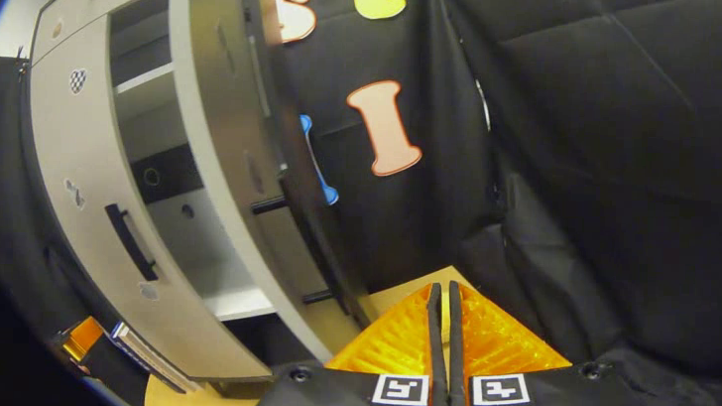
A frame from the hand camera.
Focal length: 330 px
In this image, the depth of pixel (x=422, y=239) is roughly 107.3 centimetres.
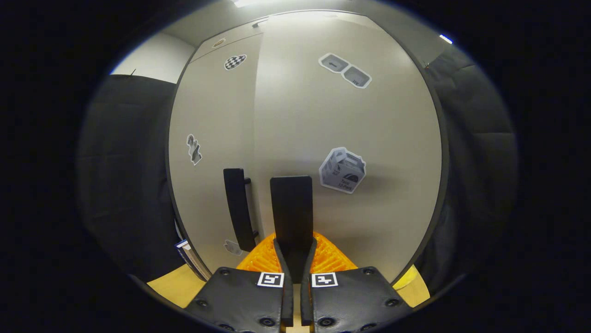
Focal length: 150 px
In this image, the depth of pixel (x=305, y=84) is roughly 15.7 centimetres.
